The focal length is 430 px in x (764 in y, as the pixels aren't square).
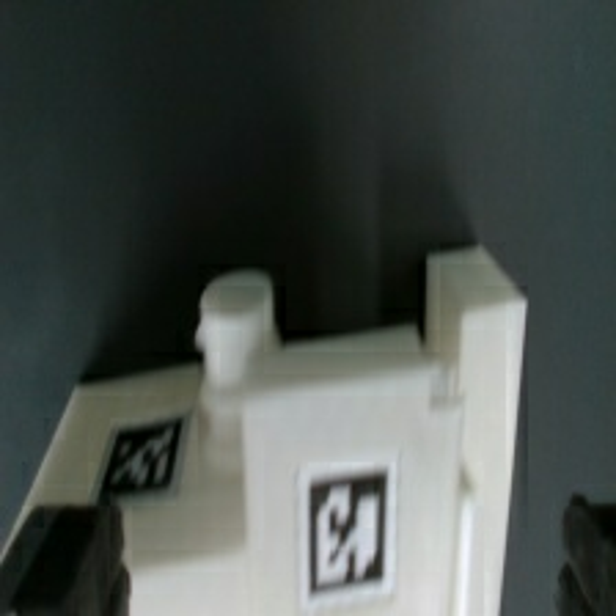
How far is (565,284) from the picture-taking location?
6.59 inches

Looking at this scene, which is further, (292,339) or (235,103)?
(292,339)

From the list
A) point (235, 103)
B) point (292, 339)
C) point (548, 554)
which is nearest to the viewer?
point (235, 103)

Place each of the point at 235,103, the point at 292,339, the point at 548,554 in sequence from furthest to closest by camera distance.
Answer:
the point at 548,554
the point at 292,339
the point at 235,103

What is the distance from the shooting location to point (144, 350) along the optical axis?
15.3 centimetres

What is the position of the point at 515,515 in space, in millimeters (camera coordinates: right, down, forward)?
(88, 52, 190)

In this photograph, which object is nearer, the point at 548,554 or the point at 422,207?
the point at 422,207

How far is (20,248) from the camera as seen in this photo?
5.53 inches

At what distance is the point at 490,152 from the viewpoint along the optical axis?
0.500 ft

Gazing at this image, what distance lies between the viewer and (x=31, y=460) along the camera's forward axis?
157 millimetres

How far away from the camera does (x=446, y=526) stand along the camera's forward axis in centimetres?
11.2

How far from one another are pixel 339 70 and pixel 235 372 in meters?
0.065

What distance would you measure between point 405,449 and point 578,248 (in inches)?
4.06

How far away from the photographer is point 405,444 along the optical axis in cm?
10.5

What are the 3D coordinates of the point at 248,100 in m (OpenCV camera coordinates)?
(-0.020, -0.036, 0.139)

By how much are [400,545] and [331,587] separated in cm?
1.9

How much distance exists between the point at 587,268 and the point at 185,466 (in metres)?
0.152

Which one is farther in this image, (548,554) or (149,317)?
(548,554)

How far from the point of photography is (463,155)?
151 mm

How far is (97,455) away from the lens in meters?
0.131

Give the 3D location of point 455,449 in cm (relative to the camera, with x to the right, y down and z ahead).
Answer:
(3.5, 2.0, 10.7)

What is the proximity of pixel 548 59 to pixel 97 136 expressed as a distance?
0.487 feet

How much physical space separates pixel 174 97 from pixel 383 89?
6.7 centimetres
